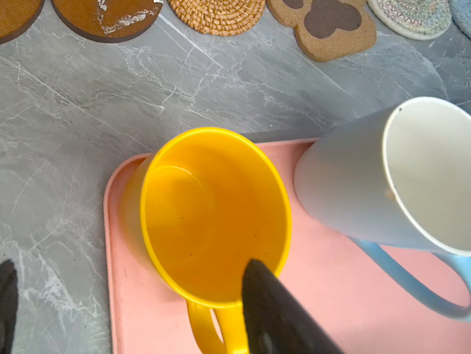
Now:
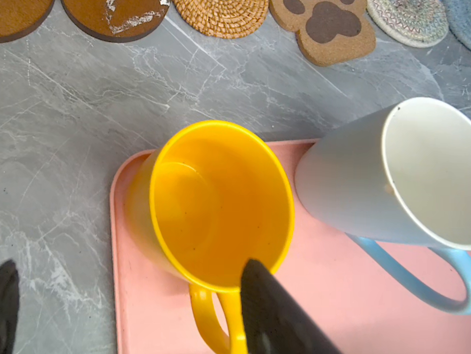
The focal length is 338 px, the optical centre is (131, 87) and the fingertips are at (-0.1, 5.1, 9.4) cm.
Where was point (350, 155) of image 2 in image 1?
[351, 157]
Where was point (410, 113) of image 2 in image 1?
[412, 113]
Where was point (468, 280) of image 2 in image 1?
out of view
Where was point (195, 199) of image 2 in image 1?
[191, 203]
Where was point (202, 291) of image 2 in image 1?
[198, 305]
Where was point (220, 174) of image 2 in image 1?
[215, 178]
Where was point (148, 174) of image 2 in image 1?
[140, 183]
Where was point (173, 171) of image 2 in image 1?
[168, 175]
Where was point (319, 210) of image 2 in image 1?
[319, 212]
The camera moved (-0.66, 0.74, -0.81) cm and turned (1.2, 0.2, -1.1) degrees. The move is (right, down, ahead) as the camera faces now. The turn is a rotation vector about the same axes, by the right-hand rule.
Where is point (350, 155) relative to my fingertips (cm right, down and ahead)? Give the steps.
Match in image 1: (351, 157)
Lens distortion: small, but non-square pixels can throw off triangulation
Depth: about 22.5 cm
Right of the camera: about 14.6 cm
Down from the camera: about 4.2 cm
Offset = (right, down, depth) - fingertips = (14.6, 4.2, 22.5) - (-0.1, 5.1, 9.4) = (14.7, -0.9, 13.1) cm
Would the fingertips close on that exact spot? no
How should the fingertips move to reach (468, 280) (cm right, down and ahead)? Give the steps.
Match in image 1: out of view, so can't triangulate
Depth: about 19.1 cm
Right of the camera: about 19.0 cm
Down from the camera: about 10.2 cm
Offset = (right, down, depth) - fingertips = (19.0, 10.2, 19.1) - (-0.1, 5.1, 9.4) = (19.1, 5.1, 9.7) cm
Would the fingertips close on that exact spot? no
